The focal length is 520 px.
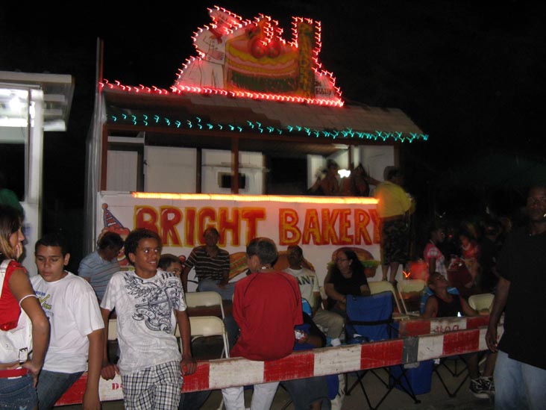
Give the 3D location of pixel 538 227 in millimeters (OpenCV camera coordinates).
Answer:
(1904, 160, 3748)

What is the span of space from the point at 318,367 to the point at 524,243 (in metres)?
1.94

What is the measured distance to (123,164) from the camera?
1040cm

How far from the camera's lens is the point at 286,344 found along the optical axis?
4238 mm

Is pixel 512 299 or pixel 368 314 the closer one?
pixel 512 299

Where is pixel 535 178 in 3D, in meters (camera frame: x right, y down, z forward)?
(6.83, -0.68, 13.63)

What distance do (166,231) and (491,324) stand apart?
5.71m

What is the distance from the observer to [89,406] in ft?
10.1

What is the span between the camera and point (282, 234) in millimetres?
9352

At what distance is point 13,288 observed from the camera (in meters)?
2.56

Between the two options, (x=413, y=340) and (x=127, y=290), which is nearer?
(x=127, y=290)

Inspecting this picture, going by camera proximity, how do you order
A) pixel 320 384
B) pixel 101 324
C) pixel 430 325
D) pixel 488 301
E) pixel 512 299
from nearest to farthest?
pixel 101 324 < pixel 512 299 < pixel 320 384 < pixel 430 325 < pixel 488 301

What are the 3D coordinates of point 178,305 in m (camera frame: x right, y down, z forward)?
(-0.65, 0.70, 3.62)

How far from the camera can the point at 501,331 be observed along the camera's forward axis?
5.57 m

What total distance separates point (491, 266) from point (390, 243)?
1.79m

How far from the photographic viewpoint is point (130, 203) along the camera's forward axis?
330 inches

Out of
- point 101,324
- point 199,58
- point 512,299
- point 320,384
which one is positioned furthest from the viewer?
point 199,58

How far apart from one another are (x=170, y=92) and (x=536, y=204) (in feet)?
23.7

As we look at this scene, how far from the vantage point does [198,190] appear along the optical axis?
33.3ft

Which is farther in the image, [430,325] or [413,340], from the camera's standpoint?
[430,325]

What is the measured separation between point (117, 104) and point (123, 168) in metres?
2.14

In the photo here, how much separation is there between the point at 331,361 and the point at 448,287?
3.16m

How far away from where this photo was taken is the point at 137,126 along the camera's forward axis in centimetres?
831
